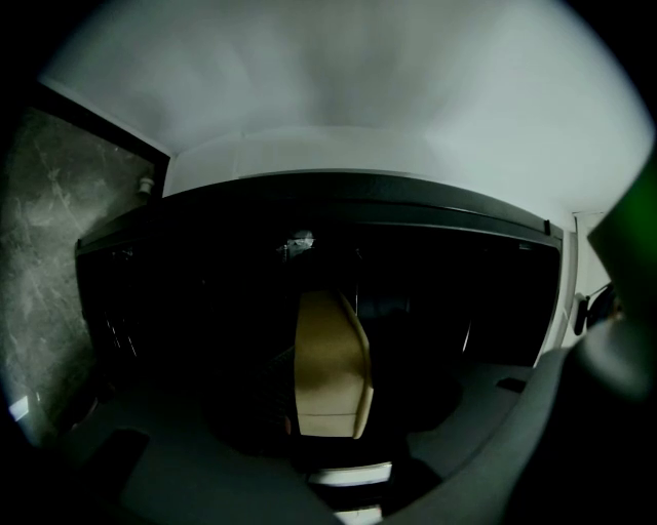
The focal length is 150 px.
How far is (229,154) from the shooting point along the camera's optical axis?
0.370m

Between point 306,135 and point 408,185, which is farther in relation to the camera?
point 306,135

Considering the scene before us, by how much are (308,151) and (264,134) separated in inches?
6.01

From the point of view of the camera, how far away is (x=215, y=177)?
1.247 ft

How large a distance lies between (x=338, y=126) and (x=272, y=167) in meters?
0.227

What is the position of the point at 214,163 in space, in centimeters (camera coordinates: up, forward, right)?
(31.7, 37.2, -36.4)

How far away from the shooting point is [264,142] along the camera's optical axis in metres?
0.369

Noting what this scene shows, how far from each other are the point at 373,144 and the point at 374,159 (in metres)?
0.050

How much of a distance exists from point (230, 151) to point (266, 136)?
0.401 ft

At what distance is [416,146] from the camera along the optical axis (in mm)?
372

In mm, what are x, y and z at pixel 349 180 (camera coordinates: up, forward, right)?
(51, 89, 13)

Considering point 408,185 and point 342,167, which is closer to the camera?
point 408,185

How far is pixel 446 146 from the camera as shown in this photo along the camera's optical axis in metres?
0.368

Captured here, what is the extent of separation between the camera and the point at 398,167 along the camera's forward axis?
1.272ft

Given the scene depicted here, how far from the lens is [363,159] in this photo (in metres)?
0.384

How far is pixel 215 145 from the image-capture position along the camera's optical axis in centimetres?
36.0
